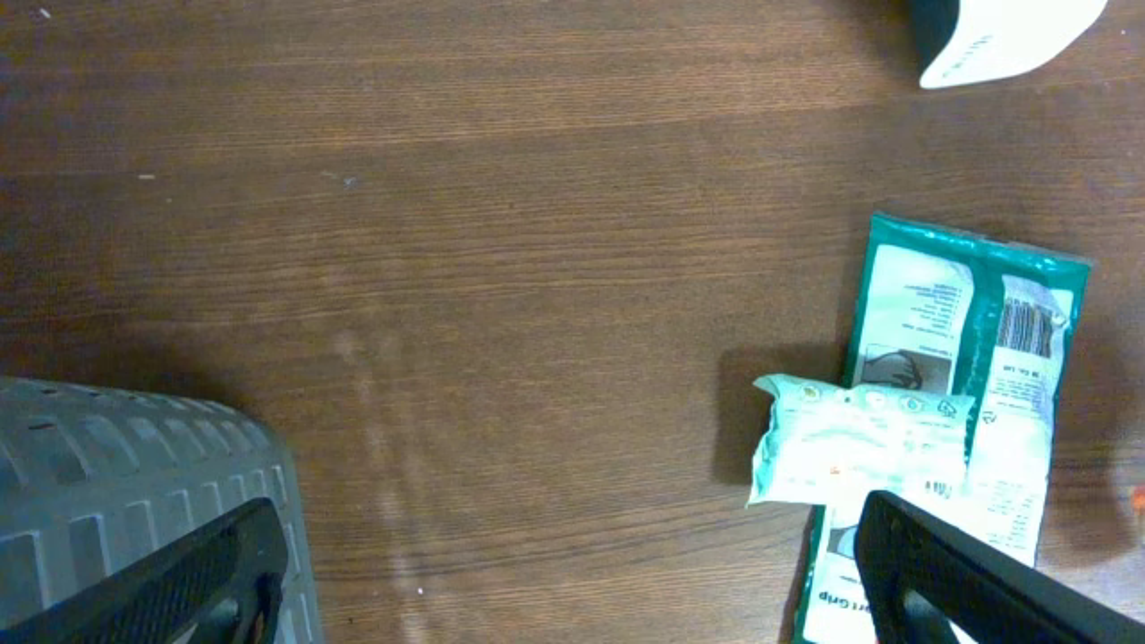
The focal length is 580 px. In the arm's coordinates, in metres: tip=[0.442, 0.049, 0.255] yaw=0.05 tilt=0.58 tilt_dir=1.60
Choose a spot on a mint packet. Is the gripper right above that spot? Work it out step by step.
Mint packet: pixel (968, 310)
Spot straight below the gripper: (566, 431)
Gap right in the picture ≈ 0.248 m
Gap up in the picture ≈ 0.077 m
Picture right, in the arm's axes = (cos(yaw), sin(yaw)) = (cos(0.05), sin(0.05)) = (0.999, 0.050)
Picture up, in the arm's axes = (-sin(yaw), cos(yaw)) = (-0.050, 0.999)
Move = gap right · picture right + gap up · picture up = 0.248 · (0.999, 0.050) + 0.077 · (-0.050, 0.999) = (0.244, 0.089) m
Goal = tip + move = (0.442, 0.049) + (0.244, 0.089) = (0.686, 0.138) m
Length of the move = √(0.244² + 0.089²) = 0.260 m
Lined up (within 0.02 m)? 0.260 ≥ 0.02, so no
